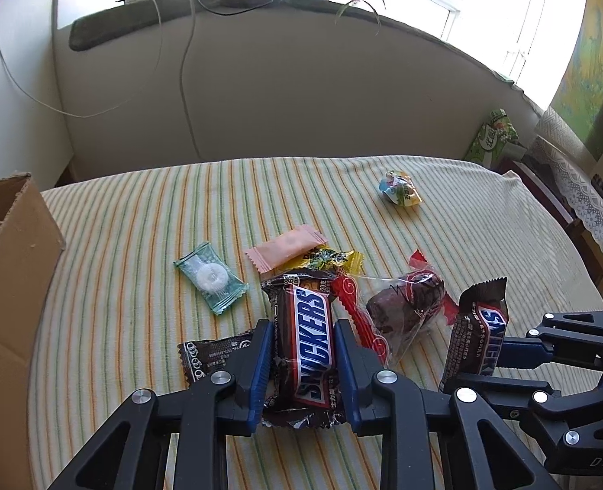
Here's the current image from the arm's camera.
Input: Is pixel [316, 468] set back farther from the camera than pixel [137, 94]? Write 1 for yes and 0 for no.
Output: 0
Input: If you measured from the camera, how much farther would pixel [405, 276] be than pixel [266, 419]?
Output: ~46 millimetres
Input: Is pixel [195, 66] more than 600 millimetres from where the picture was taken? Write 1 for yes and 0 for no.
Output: 0
